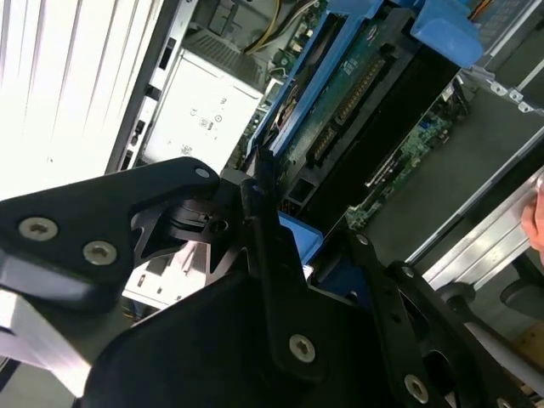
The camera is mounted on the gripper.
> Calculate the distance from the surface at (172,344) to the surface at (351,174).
Estimated: 8.4 cm.
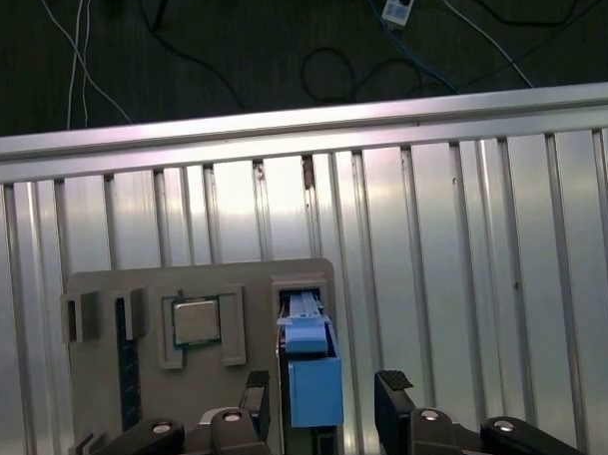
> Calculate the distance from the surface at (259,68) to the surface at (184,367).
Estimated: 104.4 cm.
